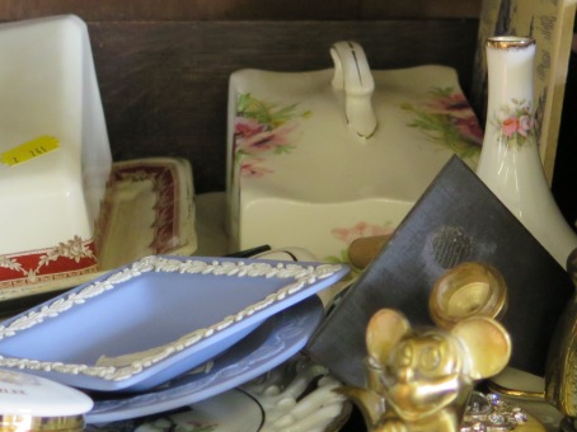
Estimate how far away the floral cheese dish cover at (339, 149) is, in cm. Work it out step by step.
Edges: (225, 151), (479, 149)
Real size ≈ 19.2 cm
Size in pixels = √((479 - 225)² + (151 - 149)²) = 254 px
Focal length ≈ 1280 px
Depth = focal length × real size / size in pixels = 1280 × 19.2 / 254 = 96.8 cm
